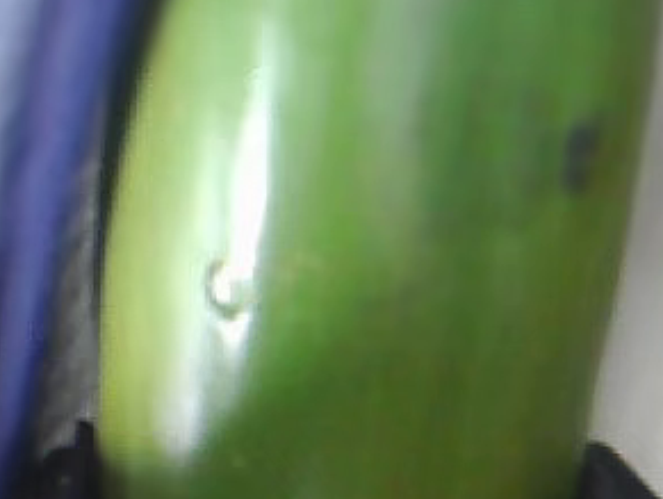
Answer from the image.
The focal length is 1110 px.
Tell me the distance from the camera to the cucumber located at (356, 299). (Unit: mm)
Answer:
about 87 mm
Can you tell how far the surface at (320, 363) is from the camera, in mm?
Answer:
about 89 mm
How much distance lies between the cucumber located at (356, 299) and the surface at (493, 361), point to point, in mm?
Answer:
about 13 mm
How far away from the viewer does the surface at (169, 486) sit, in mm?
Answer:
about 97 mm
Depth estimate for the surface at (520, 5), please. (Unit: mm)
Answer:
about 82 mm
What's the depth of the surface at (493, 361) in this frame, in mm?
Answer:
about 91 mm
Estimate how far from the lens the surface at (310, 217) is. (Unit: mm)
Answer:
about 86 mm
